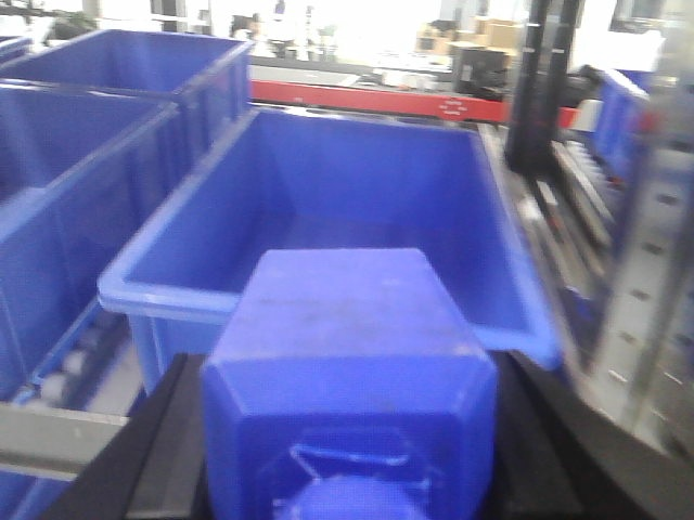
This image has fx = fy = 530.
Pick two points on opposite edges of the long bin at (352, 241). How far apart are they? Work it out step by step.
Real size ≈ 36.7 cm
Opposite edges: (120, 253), (517, 233)
Size in pixels = √((517 - 120)² + (253 - 233)²) = 398 px
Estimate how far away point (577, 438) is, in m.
0.077
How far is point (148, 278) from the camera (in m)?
0.461
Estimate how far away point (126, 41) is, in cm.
118.6
